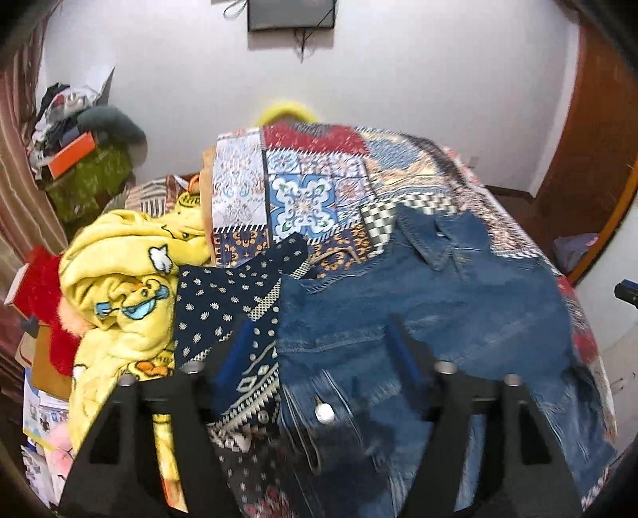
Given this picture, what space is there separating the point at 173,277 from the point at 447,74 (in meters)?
1.54

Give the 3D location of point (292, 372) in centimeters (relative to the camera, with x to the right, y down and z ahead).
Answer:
(-2.6, 11.2, 21.6)

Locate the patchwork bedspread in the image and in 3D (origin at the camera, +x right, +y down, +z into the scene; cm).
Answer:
[315,179], at (-0.8, -14.9, 45.6)

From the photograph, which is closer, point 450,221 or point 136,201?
point 450,221

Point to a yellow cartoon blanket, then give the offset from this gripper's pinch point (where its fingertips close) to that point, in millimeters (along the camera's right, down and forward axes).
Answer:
(128, 287), offset (-260, 7, 124)

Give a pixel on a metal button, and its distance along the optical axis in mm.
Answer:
[325,414], 188 mm

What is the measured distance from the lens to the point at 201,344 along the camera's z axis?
0.839 feet

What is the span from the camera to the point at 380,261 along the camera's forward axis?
348 millimetres

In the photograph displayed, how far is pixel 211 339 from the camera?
26.3 cm

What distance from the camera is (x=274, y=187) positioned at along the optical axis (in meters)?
0.42

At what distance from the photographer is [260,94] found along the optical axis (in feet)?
3.31

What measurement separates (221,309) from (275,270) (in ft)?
0.34

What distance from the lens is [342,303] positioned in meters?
0.28

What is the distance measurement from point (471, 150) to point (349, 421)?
1.75m

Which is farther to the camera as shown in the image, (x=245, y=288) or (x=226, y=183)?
(x=226, y=183)

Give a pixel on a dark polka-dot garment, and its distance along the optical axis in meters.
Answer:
[223, 303], 0.301 meters

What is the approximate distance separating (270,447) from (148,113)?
152.9 centimetres

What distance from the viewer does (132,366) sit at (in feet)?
0.73

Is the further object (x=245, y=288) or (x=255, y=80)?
(x=255, y=80)

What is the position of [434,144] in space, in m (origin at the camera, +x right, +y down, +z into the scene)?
(0.347, -0.340, 0.630)

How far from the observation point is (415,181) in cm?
44.8

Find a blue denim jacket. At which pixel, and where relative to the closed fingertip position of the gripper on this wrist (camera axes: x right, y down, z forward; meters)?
(431, 310), offset (0.134, 0.030, 0.137)
